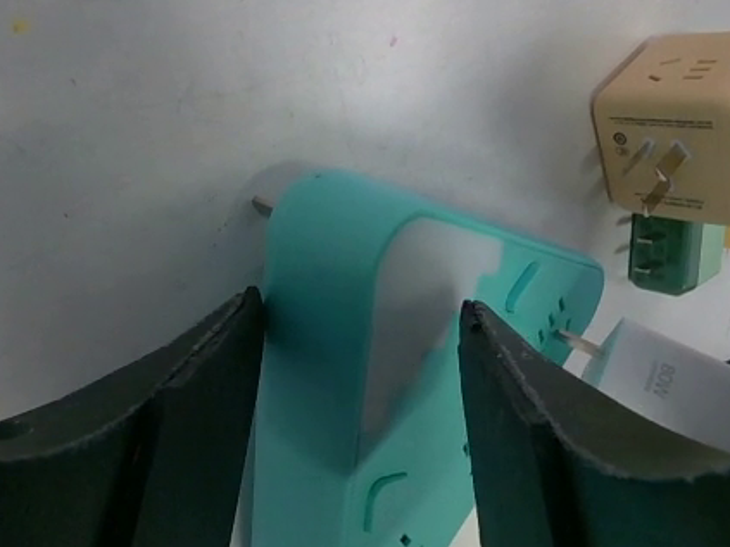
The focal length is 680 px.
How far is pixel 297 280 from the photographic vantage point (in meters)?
0.146

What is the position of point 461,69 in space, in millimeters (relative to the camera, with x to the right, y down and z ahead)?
(30, -64, 208)

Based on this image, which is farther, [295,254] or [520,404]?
[295,254]

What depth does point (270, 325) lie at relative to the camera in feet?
0.507

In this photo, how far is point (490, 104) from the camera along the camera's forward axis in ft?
0.723

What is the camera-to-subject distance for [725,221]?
0.821 ft

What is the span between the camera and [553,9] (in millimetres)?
232

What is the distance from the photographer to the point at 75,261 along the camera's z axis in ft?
0.468

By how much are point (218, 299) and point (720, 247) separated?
9.91 inches

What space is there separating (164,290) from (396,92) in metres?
0.086

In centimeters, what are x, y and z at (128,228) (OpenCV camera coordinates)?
(-5.2, -1.0, 14.9)

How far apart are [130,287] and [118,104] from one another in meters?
0.040

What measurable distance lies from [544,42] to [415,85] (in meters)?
0.067

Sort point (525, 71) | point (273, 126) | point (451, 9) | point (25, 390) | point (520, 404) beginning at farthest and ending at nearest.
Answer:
1. point (525, 71)
2. point (451, 9)
3. point (273, 126)
4. point (25, 390)
5. point (520, 404)

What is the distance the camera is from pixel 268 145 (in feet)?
0.550

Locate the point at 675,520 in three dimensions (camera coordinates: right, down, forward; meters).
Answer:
(0.022, 0.017, 0.047)

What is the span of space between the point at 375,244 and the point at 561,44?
148 millimetres

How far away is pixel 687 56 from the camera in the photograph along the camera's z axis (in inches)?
9.89

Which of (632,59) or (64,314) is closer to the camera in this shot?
(64,314)

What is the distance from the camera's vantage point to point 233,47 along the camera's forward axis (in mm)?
156

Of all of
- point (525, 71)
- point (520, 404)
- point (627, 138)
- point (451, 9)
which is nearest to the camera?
point (520, 404)

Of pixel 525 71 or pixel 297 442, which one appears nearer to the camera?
pixel 297 442
